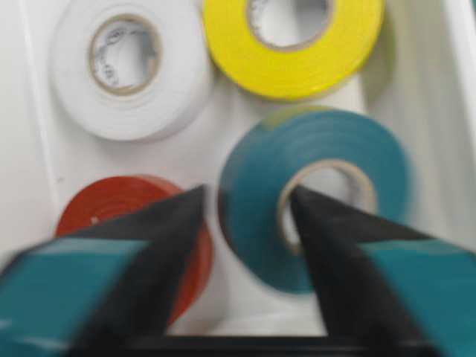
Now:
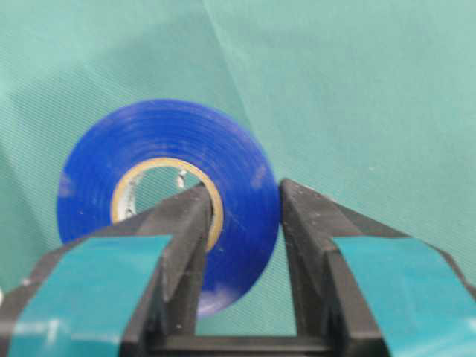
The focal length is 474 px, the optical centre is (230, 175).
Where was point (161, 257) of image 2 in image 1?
on the gripper
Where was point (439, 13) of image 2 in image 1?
out of view
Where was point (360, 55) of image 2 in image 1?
out of view
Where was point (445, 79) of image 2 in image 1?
out of view
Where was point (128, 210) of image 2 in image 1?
moved
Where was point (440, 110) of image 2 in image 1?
out of view
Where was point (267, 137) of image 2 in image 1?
out of view
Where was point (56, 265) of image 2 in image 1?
on the gripper
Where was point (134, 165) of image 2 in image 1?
moved
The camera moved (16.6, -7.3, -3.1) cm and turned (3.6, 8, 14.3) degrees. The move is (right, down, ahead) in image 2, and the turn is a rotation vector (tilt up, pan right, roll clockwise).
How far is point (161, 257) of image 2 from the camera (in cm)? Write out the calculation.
Match in image 1: it moves with the camera, so can't triangulate
Depth by eye: about 8.8 cm
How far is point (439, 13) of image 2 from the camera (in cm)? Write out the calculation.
Match in image 1: out of view, so can't triangulate
Depth by eye: about 22.0 cm
